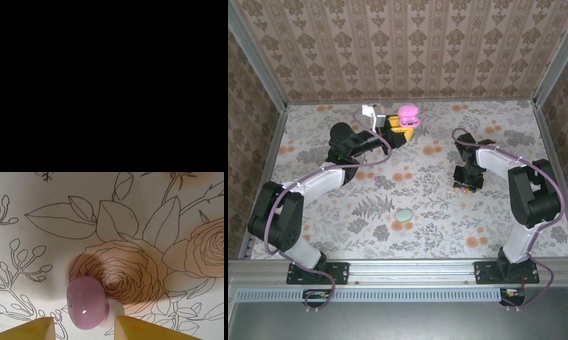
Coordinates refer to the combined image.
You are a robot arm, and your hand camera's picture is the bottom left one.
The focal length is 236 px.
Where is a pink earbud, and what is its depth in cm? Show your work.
Location: (86, 304)
Endpoints: (73, 323), (104, 292)
Size in the image = sqrt((104 - 73)**2 + (323 - 292)**2) = 44 px
True size ~ 1.8 cm
Depth = focal length * true size / size in the image = 236 * 1.8 / 44 = 9.7 cm
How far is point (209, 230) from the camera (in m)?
0.084
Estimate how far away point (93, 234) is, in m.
0.087
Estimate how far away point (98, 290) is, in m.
0.090
